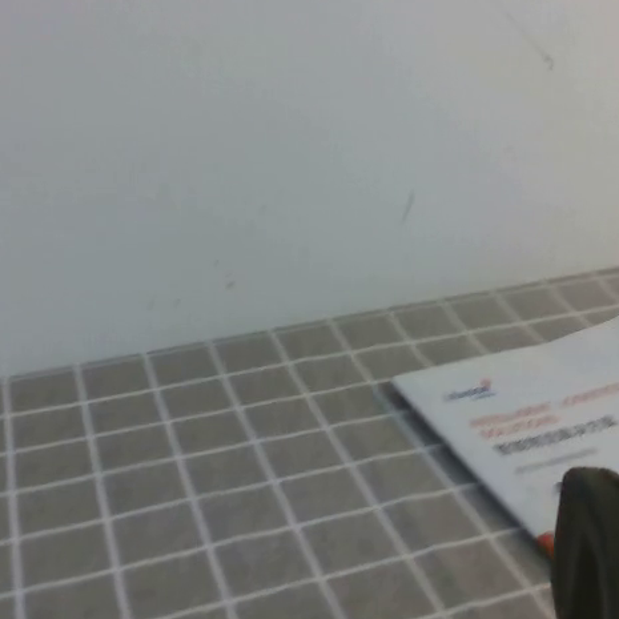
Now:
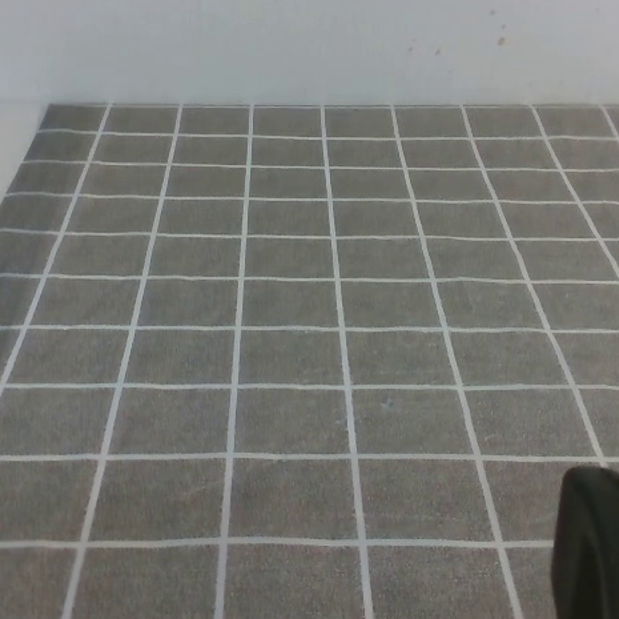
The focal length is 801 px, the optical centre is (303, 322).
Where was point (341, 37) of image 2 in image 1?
[85, 303]
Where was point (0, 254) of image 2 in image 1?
out of view
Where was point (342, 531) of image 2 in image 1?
out of view
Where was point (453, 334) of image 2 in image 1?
[236, 606]
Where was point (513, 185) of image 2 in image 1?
[268, 420]
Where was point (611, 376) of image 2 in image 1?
[380, 615]
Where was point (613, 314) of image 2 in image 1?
[371, 546]
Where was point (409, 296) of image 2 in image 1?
[189, 570]
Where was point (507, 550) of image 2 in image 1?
out of view
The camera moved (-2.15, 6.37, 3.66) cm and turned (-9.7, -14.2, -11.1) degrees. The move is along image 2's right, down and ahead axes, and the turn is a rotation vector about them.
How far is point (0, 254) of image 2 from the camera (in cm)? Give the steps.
Same point in image 1: out of view, so can't triangulate
Depth by eye ~ 40.5 cm
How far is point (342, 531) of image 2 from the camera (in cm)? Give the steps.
Same point in image 1: out of view, so can't triangulate
Depth by eye ~ 27.7 cm
